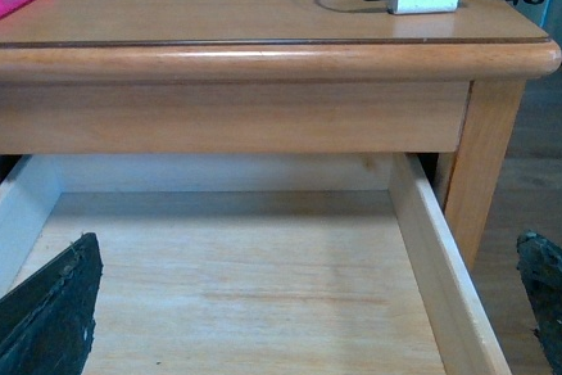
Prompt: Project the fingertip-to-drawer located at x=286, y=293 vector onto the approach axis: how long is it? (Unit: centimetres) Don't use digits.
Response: twenty-one centimetres

